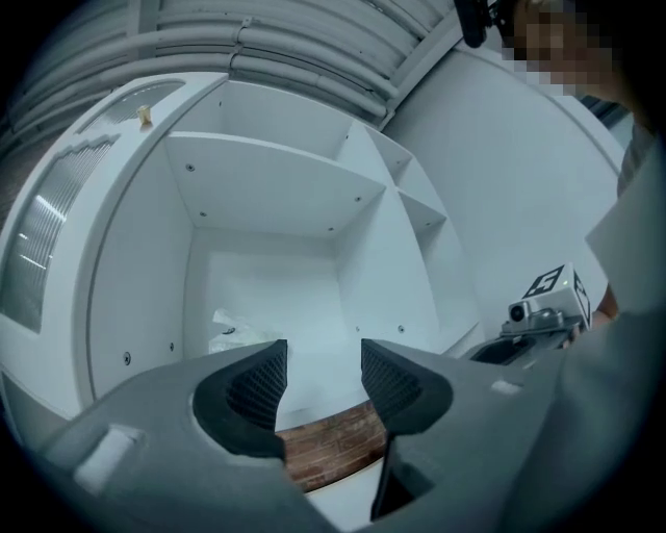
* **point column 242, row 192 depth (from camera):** 10.1 in.
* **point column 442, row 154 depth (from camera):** 26.7 in.
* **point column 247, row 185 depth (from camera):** 9.6 in.
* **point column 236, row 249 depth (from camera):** 13.7 in.
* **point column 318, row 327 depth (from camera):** 14.9 in.
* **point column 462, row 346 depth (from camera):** 14.5 in.
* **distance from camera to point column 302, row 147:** 18.1 in.
